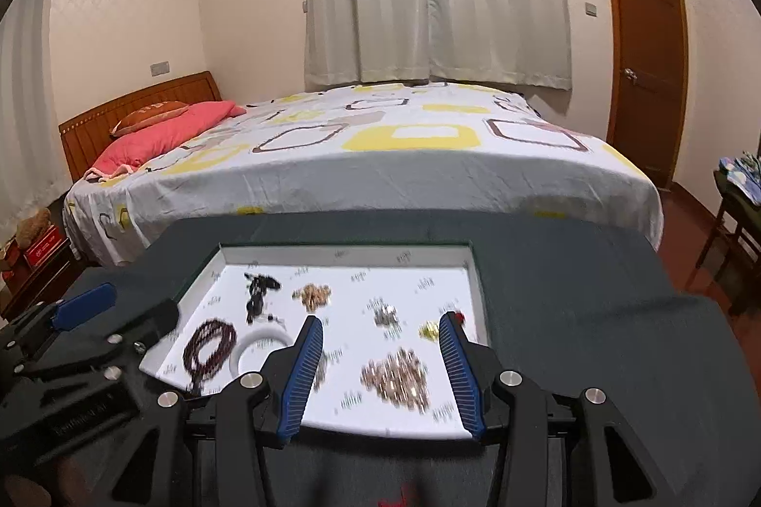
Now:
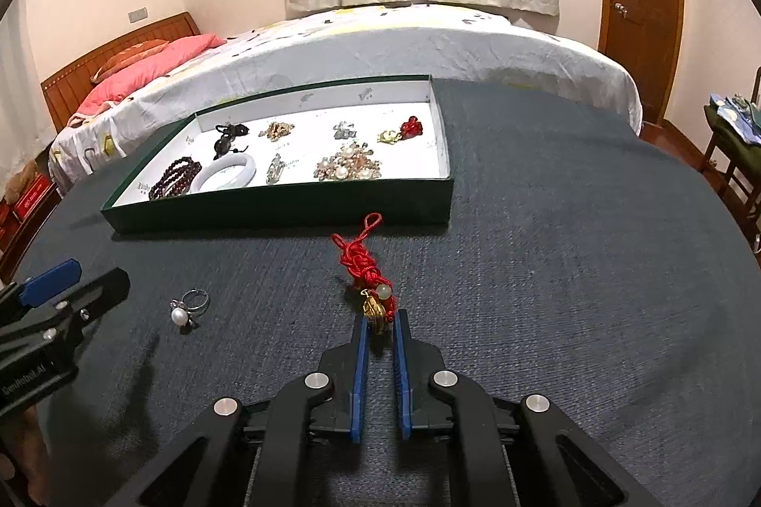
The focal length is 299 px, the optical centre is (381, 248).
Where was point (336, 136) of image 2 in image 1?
[377, 320]
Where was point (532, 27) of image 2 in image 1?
[547, 105]
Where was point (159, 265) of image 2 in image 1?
[212, 449]
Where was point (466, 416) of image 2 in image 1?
on the gripper
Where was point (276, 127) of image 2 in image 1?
[312, 295]
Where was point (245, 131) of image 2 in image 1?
[276, 285]
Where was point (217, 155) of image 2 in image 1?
[250, 316]
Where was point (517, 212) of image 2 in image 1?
hidden
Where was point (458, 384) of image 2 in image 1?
on the gripper
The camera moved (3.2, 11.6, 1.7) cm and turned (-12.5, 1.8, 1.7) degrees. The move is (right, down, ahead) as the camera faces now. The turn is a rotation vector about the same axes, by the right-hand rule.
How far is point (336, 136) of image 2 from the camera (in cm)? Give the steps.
Same point in image 1: (377, 320)
Lens distortion: too large to triangulate
Depth ≈ 27.3 cm
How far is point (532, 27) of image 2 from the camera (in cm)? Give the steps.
Same point in image 1: (547, 105)
Lens distortion: too large to triangulate
Depth ≈ 128.9 cm
